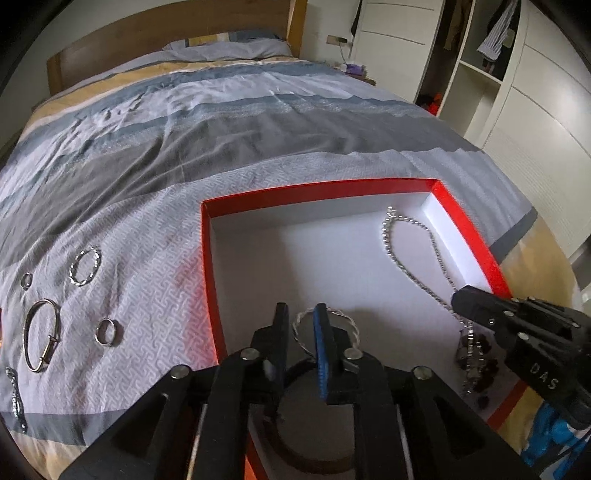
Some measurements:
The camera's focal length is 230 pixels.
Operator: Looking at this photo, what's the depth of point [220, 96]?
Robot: 37.7cm
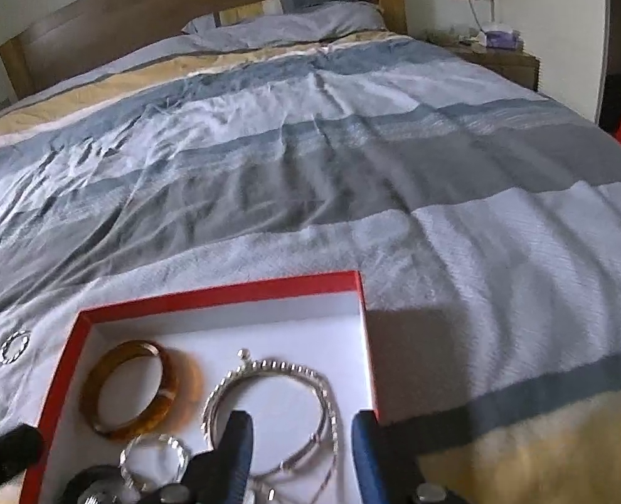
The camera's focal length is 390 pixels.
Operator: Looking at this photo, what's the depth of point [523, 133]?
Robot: 42.7cm
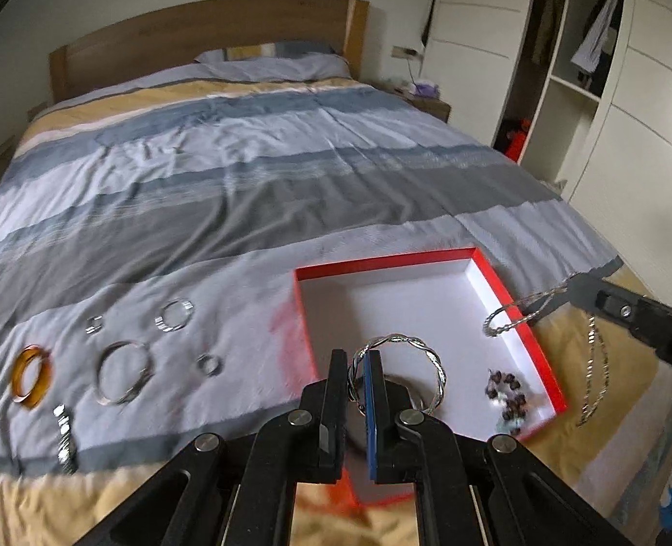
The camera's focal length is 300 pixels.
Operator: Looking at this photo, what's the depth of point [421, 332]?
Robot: 28.1cm
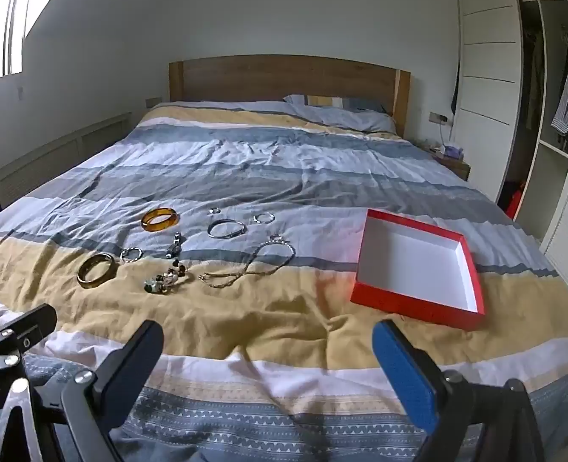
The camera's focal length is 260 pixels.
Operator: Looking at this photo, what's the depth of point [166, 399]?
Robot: 17.6cm
